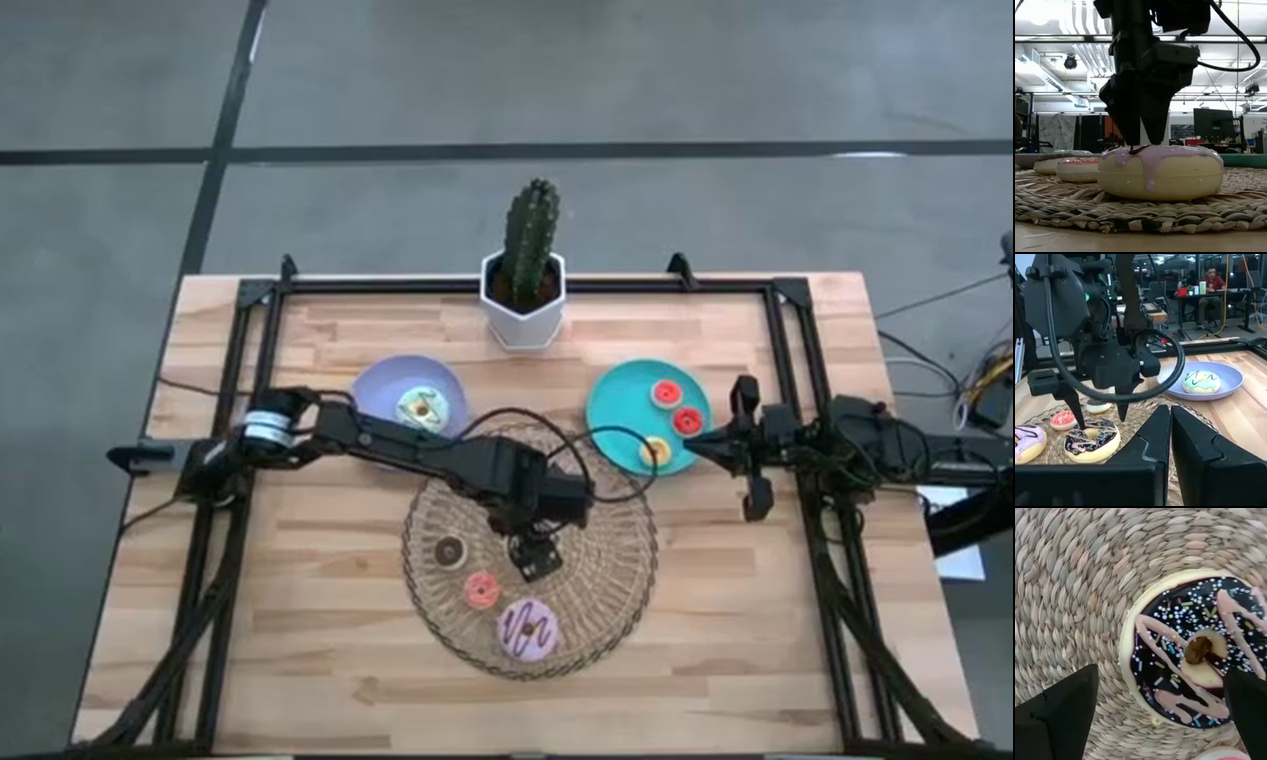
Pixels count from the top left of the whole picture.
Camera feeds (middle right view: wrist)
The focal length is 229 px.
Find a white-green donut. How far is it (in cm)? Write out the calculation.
Pixel: (1200, 382)
Edge pixels: (1183, 382), (1220, 382)
Size in pixels = 1220 − 1183 = 37 px
Actual size ≈ 7.9 cm
Depth = focal length × actual size / size in pixels = 229 × 7.9 / 37 = 48.9 cm
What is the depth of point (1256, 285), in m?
4.05
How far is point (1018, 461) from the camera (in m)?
0.32
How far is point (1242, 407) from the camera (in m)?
0.44
